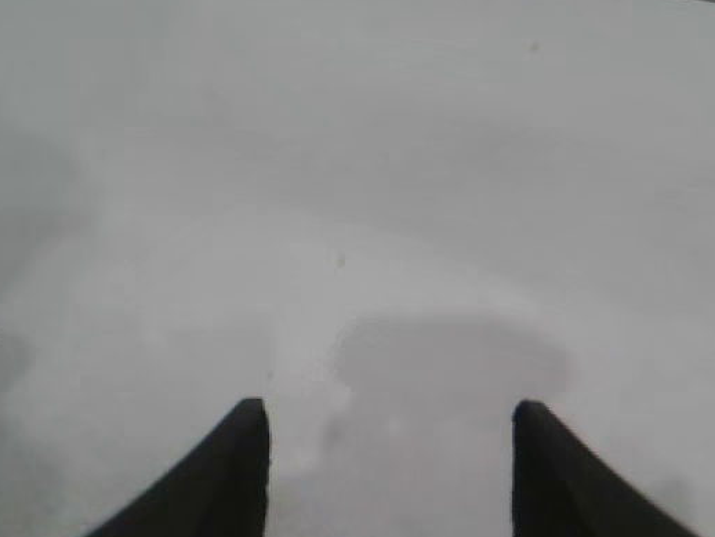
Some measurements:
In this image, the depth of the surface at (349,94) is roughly 34.4 cm.
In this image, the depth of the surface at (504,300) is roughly 30.3 cm.
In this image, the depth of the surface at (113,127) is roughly 35.1 cm.
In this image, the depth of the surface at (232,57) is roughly 35.6 cm.
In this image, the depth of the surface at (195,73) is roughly 35.3 cm.
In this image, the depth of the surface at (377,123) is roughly 33.7 cm.
